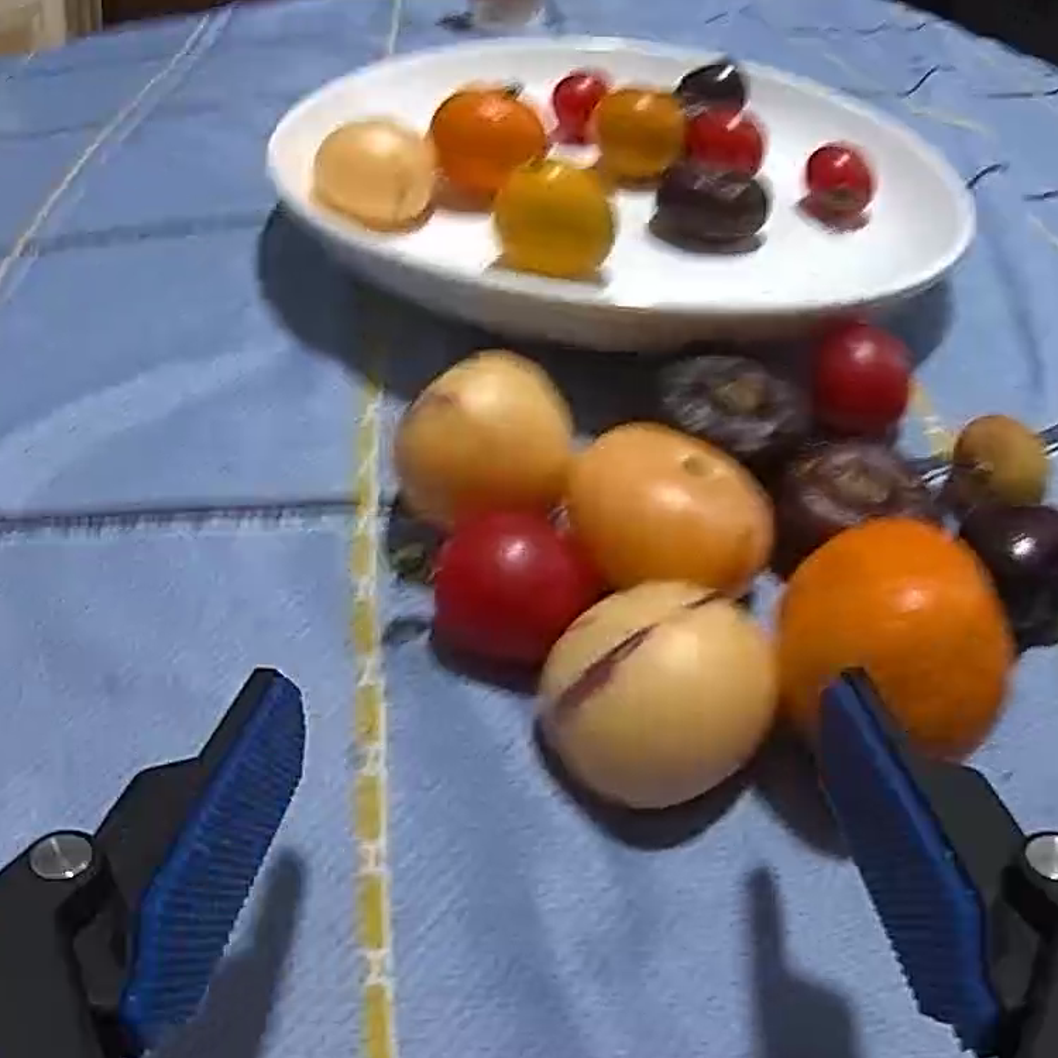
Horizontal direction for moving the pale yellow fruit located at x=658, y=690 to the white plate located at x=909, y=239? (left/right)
right
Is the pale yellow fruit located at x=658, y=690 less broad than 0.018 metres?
no
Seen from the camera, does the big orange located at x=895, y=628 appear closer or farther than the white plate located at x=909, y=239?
closer
